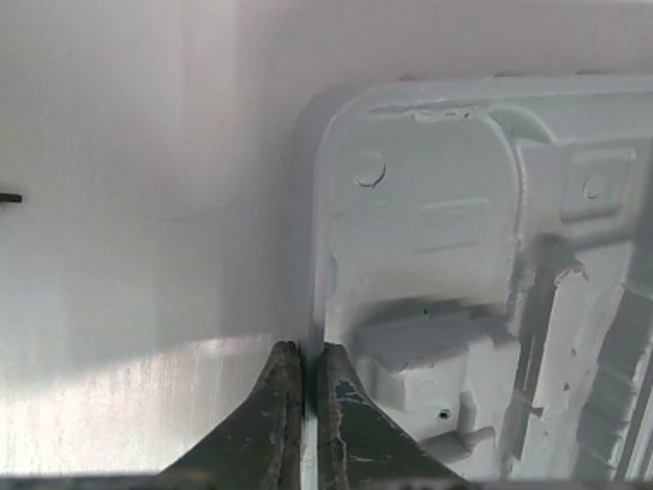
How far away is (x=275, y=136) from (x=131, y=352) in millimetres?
56

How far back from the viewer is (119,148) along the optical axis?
12.8cm

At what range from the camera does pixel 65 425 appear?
0.471 ft

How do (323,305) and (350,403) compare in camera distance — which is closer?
(350,403)

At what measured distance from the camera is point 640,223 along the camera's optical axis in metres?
0.192

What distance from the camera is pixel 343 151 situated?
145 millimetres

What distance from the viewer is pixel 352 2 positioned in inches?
5.49

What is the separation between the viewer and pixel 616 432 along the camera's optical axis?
212 millimetres

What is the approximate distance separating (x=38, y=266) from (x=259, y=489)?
0.078 m

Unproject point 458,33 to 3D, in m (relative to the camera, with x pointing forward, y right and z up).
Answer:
(0.154, 0.030, 0.048)

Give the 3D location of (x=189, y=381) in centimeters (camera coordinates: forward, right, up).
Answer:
(15.4, -3.2, -3.2)

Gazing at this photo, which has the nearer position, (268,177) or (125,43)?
(125,43)

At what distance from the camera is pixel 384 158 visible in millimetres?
150

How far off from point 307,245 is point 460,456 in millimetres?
79

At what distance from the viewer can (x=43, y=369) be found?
5.37 inches

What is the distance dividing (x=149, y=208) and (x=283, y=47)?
0.042 meters

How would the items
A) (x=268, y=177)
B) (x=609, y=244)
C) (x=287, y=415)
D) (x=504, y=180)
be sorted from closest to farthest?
(x=287, y=415) < (x=268, y=177) < (x=504, y=180) < (x=609, y=244)

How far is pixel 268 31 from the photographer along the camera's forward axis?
0.134 metres

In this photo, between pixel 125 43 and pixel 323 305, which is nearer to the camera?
pixel 125 43

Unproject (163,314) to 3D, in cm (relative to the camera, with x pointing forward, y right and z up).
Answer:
(14.5, -3.6, -1.5)

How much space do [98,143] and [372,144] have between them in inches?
2.26

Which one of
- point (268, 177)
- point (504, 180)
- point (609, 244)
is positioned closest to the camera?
point (268, 177)

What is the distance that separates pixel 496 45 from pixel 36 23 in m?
0.100
